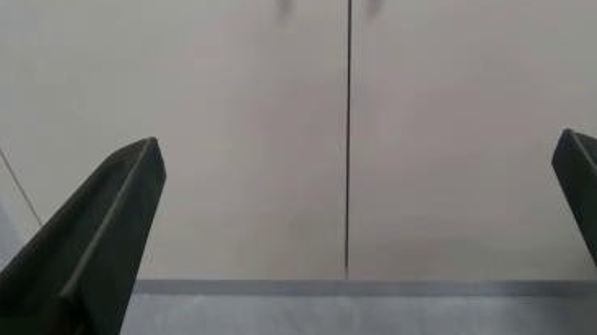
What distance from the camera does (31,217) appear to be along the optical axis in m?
0.72

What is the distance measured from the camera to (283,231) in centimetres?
72.1

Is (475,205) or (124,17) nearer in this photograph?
(124,17)

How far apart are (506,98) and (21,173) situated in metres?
0.58

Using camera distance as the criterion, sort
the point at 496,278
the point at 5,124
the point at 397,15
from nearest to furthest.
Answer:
the point at 397,15, the point at 5,124, the point at 496,278

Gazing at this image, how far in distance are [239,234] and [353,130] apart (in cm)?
23.4

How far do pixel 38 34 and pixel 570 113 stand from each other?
0.56m

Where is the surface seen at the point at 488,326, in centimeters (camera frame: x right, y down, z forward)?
(31.1, 26.0, 84.6)

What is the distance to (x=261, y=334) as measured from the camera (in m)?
0.86

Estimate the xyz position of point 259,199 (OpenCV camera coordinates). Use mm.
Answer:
(-50, 41, 678)

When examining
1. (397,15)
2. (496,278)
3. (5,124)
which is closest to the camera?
(397,15)

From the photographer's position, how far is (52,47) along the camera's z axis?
0.55 meters

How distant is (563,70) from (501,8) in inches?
4.03

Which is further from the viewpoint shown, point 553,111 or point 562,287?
point 562,287

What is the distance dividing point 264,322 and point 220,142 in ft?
1.29

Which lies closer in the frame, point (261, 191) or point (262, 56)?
point (262, 56)

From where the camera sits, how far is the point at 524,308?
86.3 centimetres

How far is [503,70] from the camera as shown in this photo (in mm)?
532

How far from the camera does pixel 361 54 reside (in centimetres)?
53.1

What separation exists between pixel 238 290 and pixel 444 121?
1.643ft

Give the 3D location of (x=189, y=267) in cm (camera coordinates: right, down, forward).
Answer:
(-15.9, 14.7, 77.7)

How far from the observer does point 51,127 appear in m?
0.61

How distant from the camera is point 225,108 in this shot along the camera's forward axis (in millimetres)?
585
